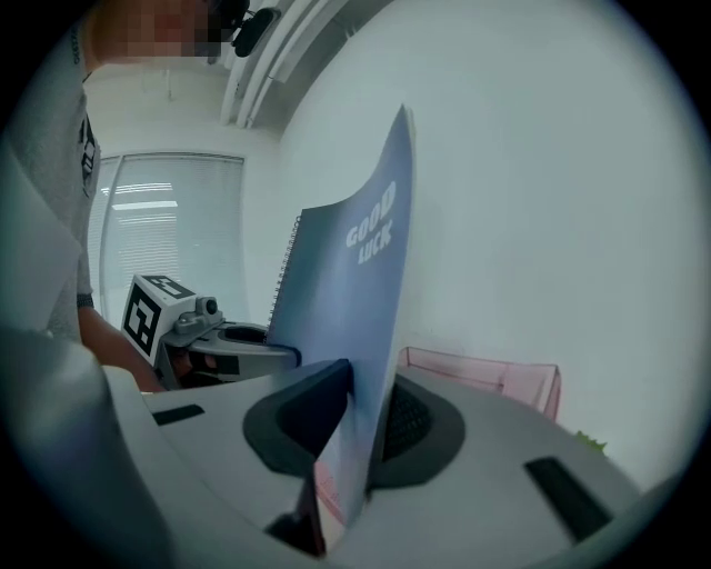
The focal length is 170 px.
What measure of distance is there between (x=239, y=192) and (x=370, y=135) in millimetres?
1147

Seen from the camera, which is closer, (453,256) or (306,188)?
(453,256)

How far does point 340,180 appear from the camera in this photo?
1.995 ft

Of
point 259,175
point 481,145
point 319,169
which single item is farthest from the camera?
point 259,175

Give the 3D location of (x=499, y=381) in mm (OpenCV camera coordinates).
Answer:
(271, 190, 234)

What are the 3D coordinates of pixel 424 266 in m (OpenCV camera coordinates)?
(0.168, -0.040, 0.396)

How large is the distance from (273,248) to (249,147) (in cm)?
91.5

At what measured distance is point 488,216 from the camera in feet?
0.896

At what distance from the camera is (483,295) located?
29.7cm

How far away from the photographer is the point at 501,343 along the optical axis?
0.266 meters

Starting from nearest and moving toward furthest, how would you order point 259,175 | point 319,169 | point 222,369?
point 222,369 → point 319,169 → point 259,175

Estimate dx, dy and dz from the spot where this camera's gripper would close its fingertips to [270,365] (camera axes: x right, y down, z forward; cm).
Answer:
(-8.5, 3.6, 5.1)

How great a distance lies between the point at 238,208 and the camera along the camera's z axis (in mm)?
1074

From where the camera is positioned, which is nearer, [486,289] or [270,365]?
[270,365]

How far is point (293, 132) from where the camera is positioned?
0.941m

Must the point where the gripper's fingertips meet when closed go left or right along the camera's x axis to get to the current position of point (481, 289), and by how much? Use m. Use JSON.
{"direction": "right", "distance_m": 0.264}

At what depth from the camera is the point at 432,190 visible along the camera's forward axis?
1.163 ft

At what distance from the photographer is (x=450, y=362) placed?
0.321m

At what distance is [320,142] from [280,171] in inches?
24.64

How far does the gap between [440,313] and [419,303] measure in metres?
0.060

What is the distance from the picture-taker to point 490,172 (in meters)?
0.251

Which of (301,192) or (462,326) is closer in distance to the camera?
(462,326)

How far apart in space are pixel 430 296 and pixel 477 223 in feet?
0.639

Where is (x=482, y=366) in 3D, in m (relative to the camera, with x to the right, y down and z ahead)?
(0.250, 0.167, 0.267)

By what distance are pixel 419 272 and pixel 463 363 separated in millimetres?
235

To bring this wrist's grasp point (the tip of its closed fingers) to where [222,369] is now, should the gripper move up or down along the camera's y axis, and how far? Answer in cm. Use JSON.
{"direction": "down", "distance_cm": 4.2}

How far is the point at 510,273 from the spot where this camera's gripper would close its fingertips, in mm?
341
